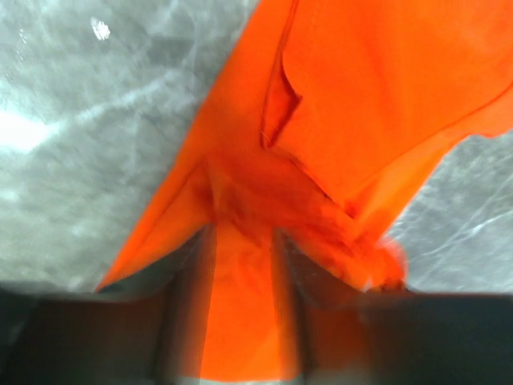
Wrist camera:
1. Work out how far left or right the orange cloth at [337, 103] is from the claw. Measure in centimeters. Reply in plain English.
That's 5.5 cm to the right.
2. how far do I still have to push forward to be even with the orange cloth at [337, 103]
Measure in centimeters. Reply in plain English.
Estimated 8.3 cm.
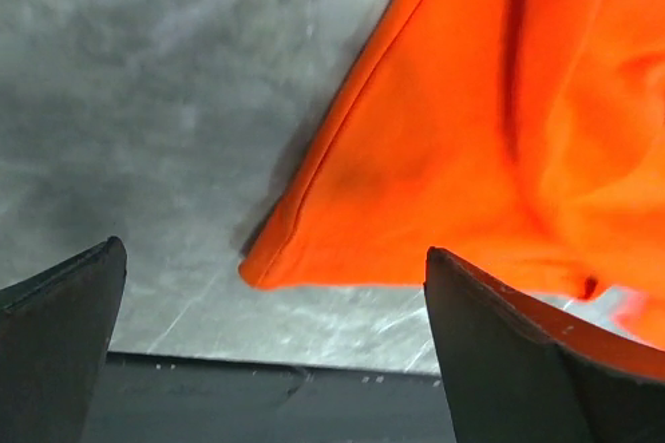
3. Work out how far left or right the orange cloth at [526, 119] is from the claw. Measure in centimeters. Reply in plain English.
That's 7.6 cm to the right.
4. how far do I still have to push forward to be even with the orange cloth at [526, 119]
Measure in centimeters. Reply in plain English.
Estimated 3.7 cm.
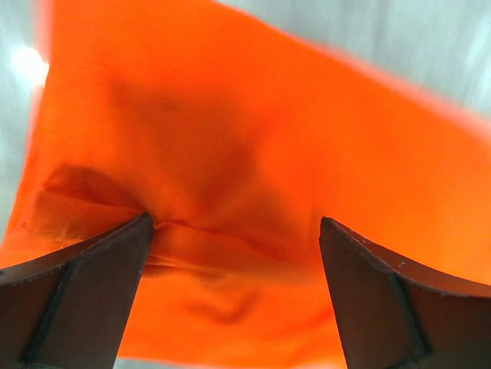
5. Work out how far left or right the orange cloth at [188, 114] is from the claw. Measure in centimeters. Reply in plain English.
That's 1.8 cm to the left.
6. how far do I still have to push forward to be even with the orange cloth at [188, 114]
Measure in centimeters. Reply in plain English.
Estimated 2.3 cm.
